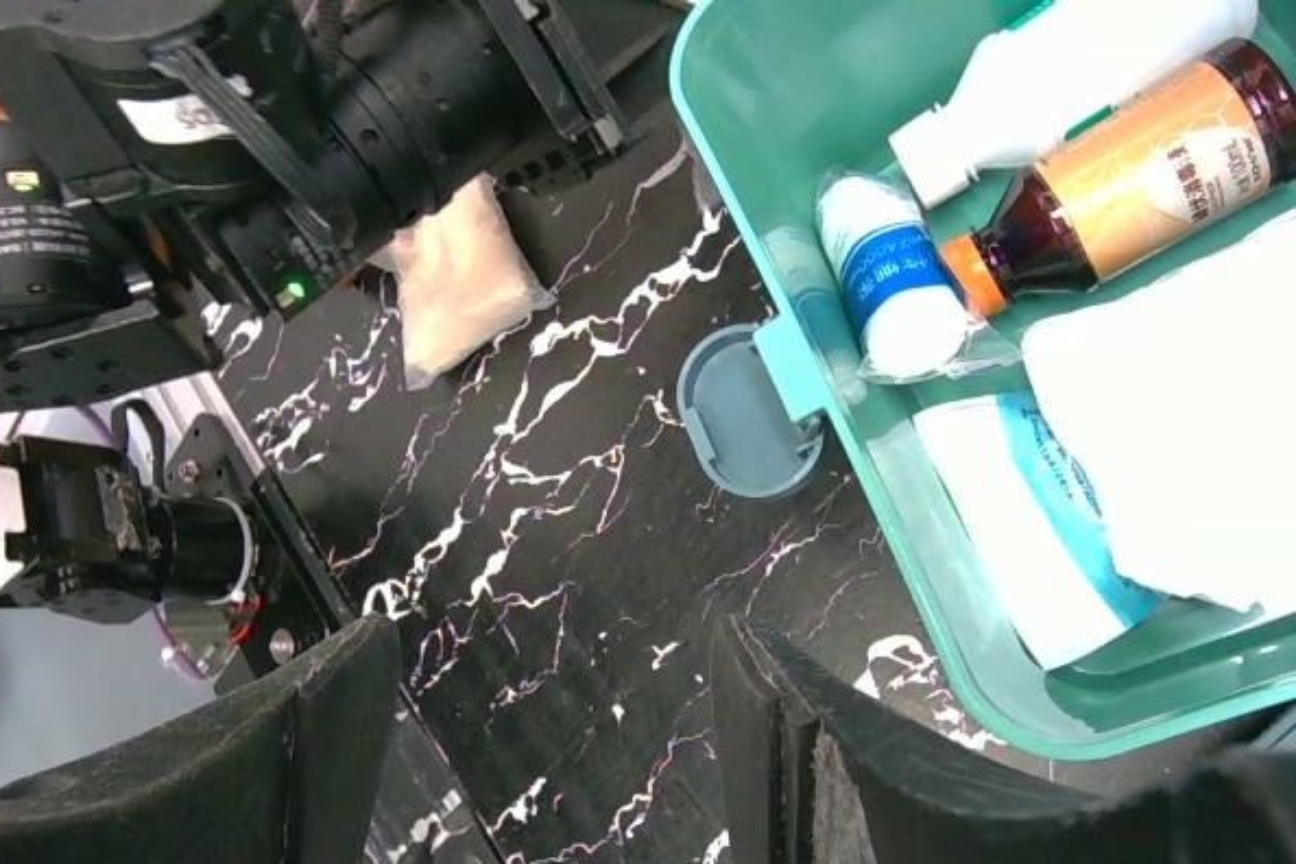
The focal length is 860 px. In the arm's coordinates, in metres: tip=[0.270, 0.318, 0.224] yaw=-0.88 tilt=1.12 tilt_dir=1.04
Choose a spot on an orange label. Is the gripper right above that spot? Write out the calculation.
Orange label: pixel (1177, 162)
Spot straight below the gripper: (881, 637)
Error right in the picture ≈ 0.103 m
Error up in the picture ≈ 0.130 m
Picture right, in the arm's axes = (cos(yaw), sin(yaw)) = (cos(-0.88), sin(-0.88)) = (0.637, -0.771)
Picture up, in the arm's axes = (-sin(yaw), cos(yaw)) = (0.771, 0.637)
Move = error right × picture right + error up × picture up = 0.103 × (0.637, -0.771) + 0.130 × (0.771, 0.637) = (0.166, 0.003) m
Goal = tip + move = (0.270, 0.318) + (0.166, 0.003) = (0.436, 0.321) m
Length of the move = √(0.166² + 0.003²) = 0.166 m
Lined up (within 0.02 m)? 0.166 ≥ 0.02, so no
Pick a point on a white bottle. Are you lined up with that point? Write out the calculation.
White bottle: pixel (1046, 75)
Spot straight below the gripper: (881, 637)
Error right in the picture ≈ 0.072 m
Error up in the picture ≈ 0.169 m
Picture right, in the arm's axes = (cos(yaw), sin(yaw)) = (cos(-0.88), sin(-0.88)) = (0.637, -0.771)
Picture up, in the arm's axes = (-sin(yaw), cos(yaw)) = (0.771, 0.637)
Move = error right × picture right + error up × picture up = 0.072 × (0.637, -0.771) + 0.169 × (0.771, 0.637) = (0.176, 0.052) m
Goal = tip + move = (0.270, 0.318) + (0.176, 0.052) = (0.446, 0.370) m
Length of the move = √(0.176² + 0.052²) = 0.184 m
Lined up (within 0.02 m)? 0.184 ≥ 0.02, so no
